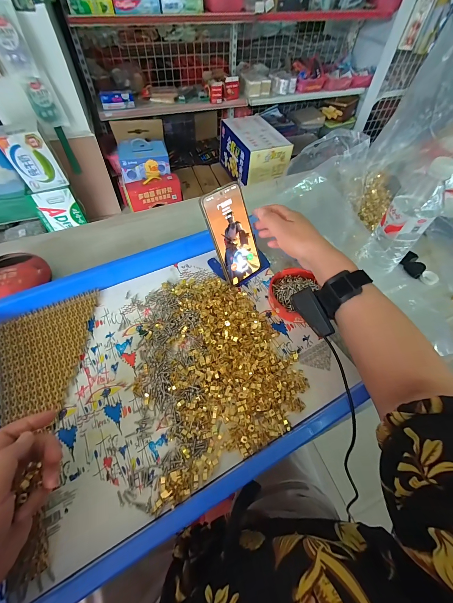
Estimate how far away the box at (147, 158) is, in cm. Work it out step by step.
Edge pixels: (118, 163), (168, 155)
Actual size across the view ≈ 28.6 cm
Size in pixels = sqrt((168 - 118)^2 + (163 - 155)^2) = 51 px
Focal length ≈ 250 px
Depth = focal length * actual size / size in pixels = 250 * 28.6 / 51 = 140.2 cm
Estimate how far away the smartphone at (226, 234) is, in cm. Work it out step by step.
Edge pixels: (217, 189), (248, 278)
Actual size across the view ≈ 15.6 cm
Size in pixels = sqrt((248 - 217)^2 + (278 - 189)^2) = 94 px
Depth = focal length * actual size / size in pixels = 250 * 15.6 / 94 = 41.5 cm
